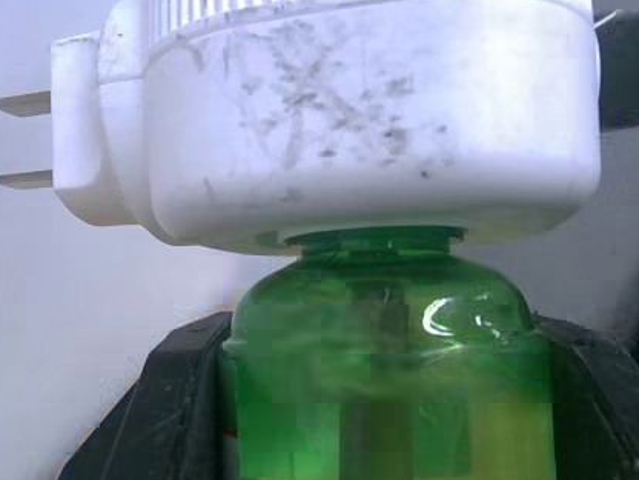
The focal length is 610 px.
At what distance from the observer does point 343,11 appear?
6.0cm

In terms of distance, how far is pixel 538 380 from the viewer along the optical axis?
72mm

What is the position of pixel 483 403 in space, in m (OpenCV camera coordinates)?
(0.019, 0.019, 0.068)

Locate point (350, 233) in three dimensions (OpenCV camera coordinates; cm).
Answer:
(0.4, -0.1, 7.1)

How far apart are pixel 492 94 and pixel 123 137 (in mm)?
40

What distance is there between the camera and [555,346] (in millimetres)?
75

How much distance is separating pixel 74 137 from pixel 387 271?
42 mm

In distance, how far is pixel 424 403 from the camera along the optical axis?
0.067m

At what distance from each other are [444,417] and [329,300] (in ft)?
0.060

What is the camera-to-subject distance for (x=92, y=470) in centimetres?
6.1

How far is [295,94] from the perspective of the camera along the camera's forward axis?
0.193 feet

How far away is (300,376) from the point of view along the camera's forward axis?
0.223 feet

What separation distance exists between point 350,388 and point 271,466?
0.013m

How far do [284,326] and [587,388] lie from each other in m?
0.035

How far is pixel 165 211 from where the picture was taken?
6.4 centimetres

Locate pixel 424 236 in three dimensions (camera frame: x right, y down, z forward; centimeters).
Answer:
(1.3, 0.0, 7.3)

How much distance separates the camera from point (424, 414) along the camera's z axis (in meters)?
0.066
